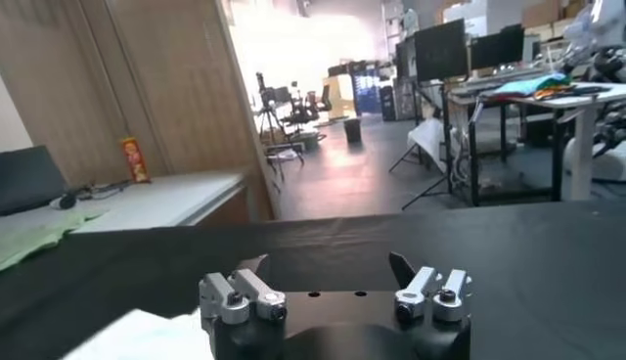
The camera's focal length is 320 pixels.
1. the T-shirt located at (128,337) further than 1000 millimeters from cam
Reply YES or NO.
NO
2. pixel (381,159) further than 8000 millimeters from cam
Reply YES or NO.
NO
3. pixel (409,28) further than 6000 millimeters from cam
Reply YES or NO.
NO
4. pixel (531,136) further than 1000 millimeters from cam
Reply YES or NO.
YES
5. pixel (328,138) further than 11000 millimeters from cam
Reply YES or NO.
NO
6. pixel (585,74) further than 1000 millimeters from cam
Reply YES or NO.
YES
